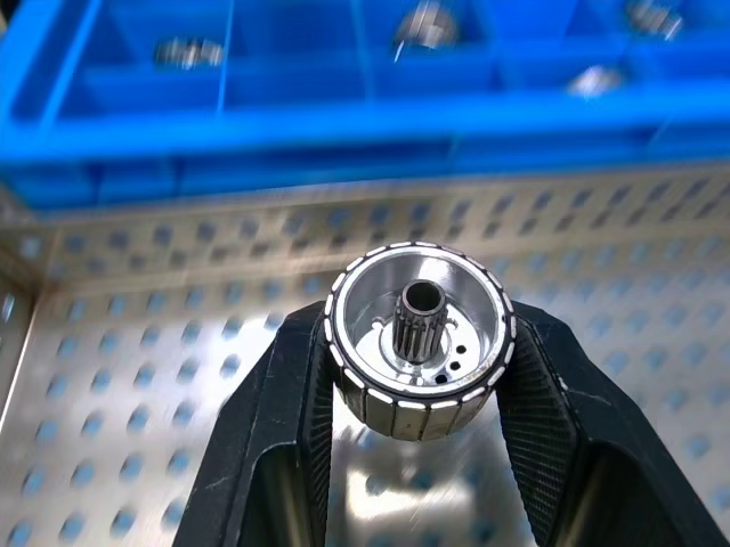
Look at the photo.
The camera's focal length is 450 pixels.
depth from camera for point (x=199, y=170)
approximately 0.131 m
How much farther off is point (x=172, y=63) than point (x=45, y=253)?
approximately 0.031 m
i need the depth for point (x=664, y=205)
approximately 0.161 m
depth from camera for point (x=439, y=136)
approximately 0.126 m
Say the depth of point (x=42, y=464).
approximately 0.130 m
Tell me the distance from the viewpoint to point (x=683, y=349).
approximately 0.149 m
